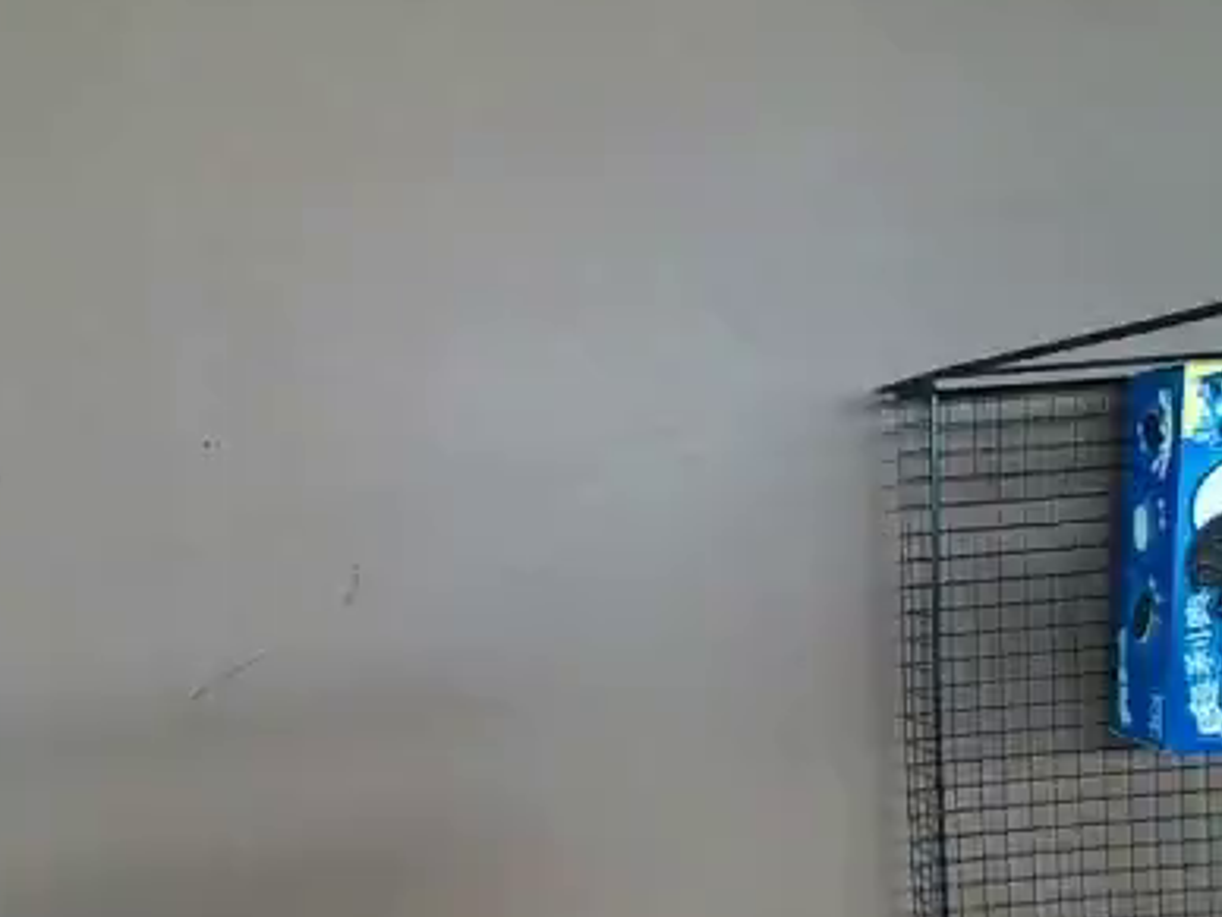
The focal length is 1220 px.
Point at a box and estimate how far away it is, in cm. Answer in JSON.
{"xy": [1207, 559], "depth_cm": 53.3}
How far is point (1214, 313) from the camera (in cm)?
38.3
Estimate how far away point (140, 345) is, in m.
0.577
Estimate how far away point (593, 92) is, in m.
0.569
